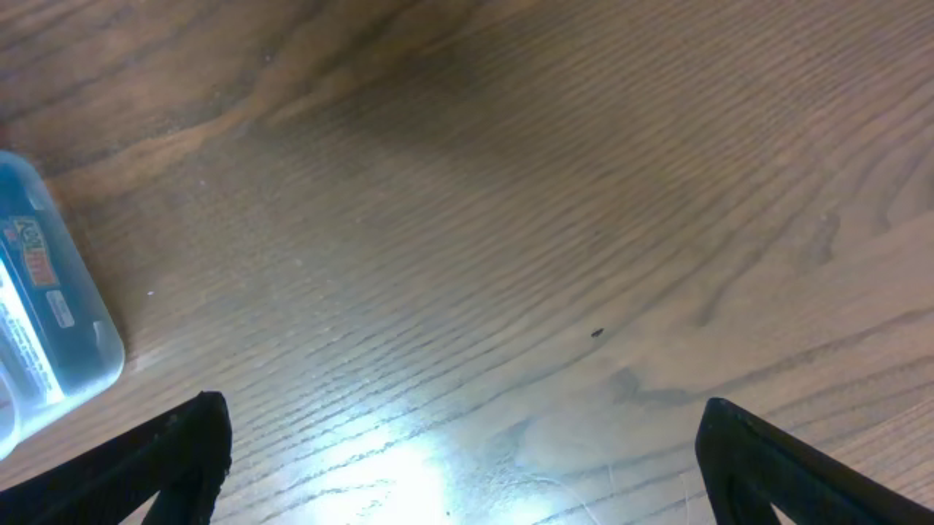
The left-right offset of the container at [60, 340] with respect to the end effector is 16cm left.
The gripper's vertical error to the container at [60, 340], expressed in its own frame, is 4cm down.
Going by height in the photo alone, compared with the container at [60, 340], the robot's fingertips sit lower.
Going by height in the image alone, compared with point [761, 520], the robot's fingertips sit higher.
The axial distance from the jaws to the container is 8cm.
